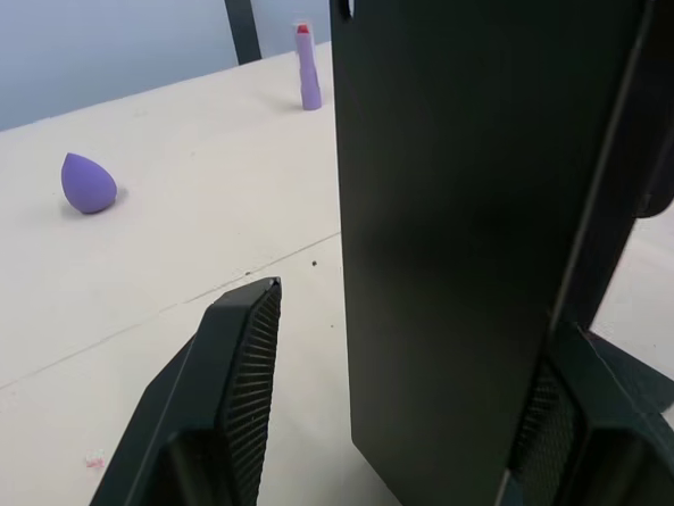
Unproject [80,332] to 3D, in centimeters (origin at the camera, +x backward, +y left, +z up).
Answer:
(-23.0, 13.3, -4.1)

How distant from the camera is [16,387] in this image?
8.14 inches

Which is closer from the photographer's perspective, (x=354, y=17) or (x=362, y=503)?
(x=354, y=17)

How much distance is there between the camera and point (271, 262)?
0.842 feet

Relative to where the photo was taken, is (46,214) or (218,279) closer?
(218,279)

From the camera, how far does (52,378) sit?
209mm

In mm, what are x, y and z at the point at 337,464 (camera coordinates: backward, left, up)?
(-156, 0, -74)

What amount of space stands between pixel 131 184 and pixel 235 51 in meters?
0.446

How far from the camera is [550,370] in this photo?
6.6cm

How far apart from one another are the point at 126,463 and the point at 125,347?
0.585ft

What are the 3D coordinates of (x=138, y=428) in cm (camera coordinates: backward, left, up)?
(-6.2, 2.8, -2.4)

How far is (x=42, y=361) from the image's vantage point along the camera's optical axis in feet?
0.715

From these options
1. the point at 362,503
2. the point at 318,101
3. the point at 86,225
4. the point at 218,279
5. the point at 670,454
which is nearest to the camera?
the point at 670,454

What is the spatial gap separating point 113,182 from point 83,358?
0.528 ft

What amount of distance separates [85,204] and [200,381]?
1.001 feet

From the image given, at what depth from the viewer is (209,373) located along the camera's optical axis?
65 millimetres

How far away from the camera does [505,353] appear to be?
0.070m

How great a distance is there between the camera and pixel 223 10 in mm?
674

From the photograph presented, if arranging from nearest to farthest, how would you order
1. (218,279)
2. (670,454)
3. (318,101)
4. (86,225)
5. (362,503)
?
(670,454) < (362,503) < (218,279) < (86,225) < (318,101)

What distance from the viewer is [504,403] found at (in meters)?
0.074

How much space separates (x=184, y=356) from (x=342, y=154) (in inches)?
1.91

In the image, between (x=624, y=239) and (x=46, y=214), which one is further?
(x=46, y=214)

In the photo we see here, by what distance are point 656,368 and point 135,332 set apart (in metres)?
0.232
